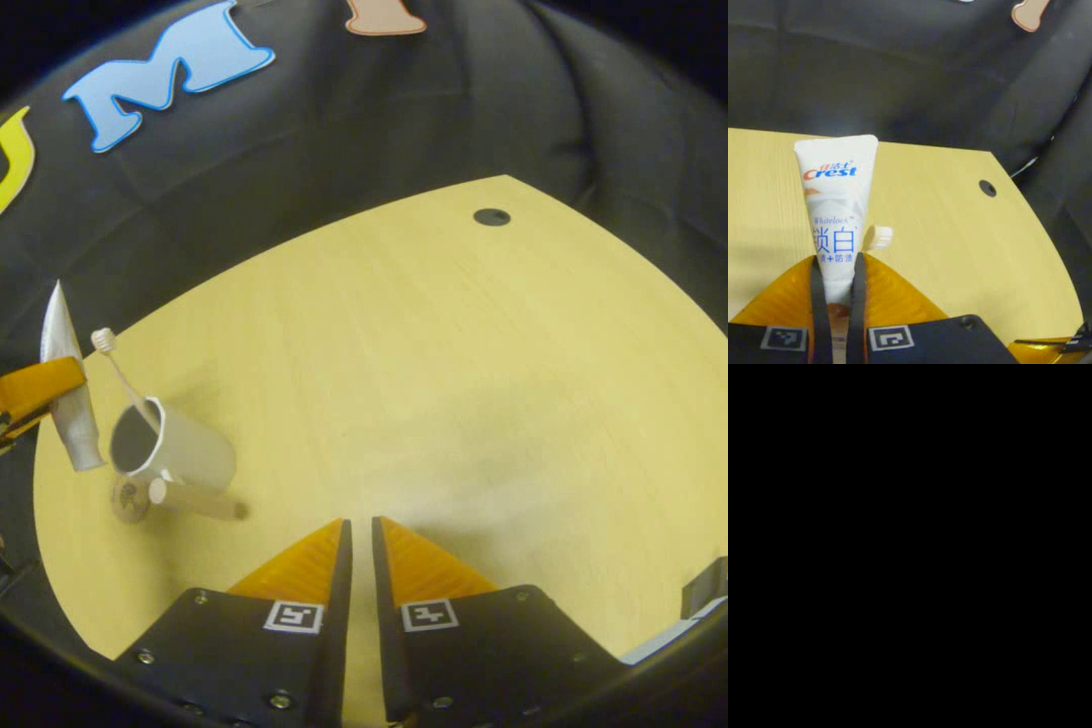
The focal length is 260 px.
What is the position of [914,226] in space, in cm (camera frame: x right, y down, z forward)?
(1.1, 8.9, 44.5)

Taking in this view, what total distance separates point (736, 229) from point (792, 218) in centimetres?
8.8

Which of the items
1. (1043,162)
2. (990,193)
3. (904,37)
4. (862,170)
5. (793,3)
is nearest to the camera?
(862,170)

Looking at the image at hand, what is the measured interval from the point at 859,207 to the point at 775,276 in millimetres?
245

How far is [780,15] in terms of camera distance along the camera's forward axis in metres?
0.348

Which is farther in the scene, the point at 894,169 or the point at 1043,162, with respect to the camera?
the point at 1043,162

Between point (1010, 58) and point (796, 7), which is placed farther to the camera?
point (1010, 58)

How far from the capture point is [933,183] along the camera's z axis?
54.9cm

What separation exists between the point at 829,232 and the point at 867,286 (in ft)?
0.123

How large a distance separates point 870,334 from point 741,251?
289mm

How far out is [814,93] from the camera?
527 mm

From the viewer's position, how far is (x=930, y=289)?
1.212 ft

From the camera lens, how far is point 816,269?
0.409ft

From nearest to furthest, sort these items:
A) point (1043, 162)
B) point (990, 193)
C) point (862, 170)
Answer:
point (862, 170), point (990, 193), point (1043, 162)

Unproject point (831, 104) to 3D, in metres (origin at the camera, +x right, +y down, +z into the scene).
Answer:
(-0.188, -0.216, 0.567)

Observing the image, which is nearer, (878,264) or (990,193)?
(878,264)

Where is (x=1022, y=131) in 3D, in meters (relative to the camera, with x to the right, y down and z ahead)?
(0.460, -0.200, 0.919)

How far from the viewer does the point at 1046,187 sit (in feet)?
3.088

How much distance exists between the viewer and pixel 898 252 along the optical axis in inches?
15.33

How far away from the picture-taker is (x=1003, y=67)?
0.653 metres

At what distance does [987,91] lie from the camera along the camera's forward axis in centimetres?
70.7

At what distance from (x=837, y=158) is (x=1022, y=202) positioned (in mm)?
653

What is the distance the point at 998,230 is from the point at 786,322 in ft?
1.734
